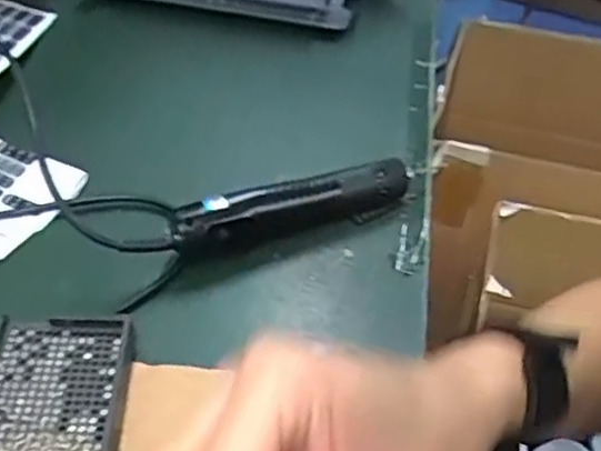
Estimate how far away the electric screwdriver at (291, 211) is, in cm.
55.5
